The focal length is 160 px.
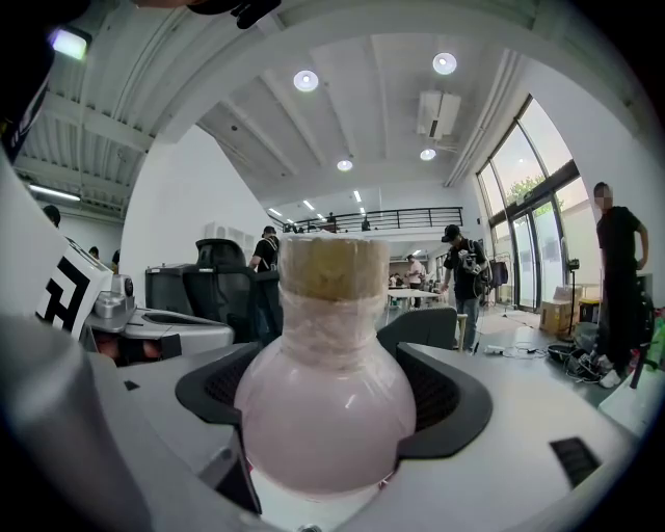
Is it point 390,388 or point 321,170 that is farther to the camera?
point 321,170

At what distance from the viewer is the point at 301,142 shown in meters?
3.984

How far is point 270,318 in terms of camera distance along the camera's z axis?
0.728 metres

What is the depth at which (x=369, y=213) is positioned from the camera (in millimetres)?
5112

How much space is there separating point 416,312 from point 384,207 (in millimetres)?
5130

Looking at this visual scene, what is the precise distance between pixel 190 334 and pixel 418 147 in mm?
5874

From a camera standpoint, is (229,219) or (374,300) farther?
(229,219)

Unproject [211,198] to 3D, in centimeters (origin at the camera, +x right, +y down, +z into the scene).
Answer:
(-189.0, -106.1, 204.1)

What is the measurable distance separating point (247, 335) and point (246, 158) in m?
5.650

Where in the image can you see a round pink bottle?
(327,417)

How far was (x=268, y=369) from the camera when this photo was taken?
0.072 m

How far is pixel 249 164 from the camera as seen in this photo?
442.6 cm

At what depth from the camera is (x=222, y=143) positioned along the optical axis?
10.979ft

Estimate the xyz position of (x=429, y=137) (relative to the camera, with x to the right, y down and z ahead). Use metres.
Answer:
(2.813, -3.646, 3.301)

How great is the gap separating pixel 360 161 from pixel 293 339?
5968 mm

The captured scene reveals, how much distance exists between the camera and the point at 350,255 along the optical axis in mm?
65

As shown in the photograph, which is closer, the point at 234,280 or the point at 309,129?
the point at 234,280

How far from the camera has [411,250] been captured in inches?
199.90
